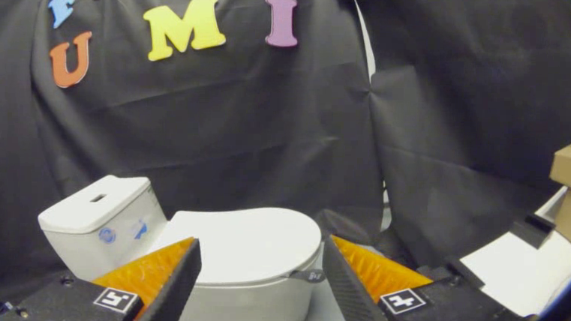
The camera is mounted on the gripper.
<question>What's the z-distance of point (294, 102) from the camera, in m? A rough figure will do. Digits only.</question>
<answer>1.13</answer>
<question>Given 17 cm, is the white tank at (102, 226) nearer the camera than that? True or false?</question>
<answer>false</answer>
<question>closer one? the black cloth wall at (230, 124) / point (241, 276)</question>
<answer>point (241, 276)</answer>
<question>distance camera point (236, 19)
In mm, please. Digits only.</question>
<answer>932</answer>
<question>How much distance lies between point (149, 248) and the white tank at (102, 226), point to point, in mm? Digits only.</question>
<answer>200</answer>
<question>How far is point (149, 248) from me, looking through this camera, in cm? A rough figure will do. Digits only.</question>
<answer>56</answer>
